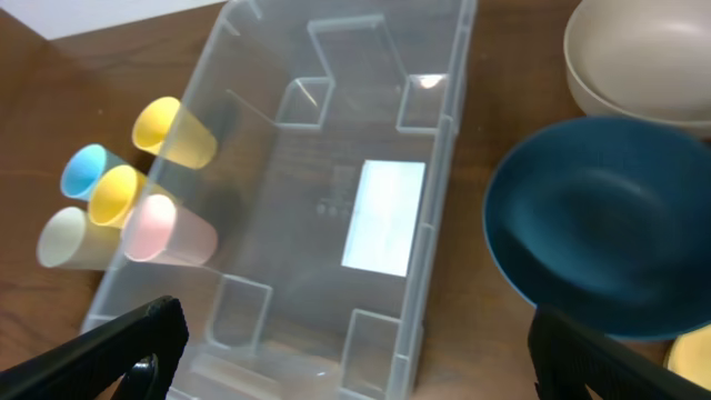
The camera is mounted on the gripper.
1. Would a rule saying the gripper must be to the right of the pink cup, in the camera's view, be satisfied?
Yes.
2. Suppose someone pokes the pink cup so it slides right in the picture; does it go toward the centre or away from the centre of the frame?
Toward the centre.
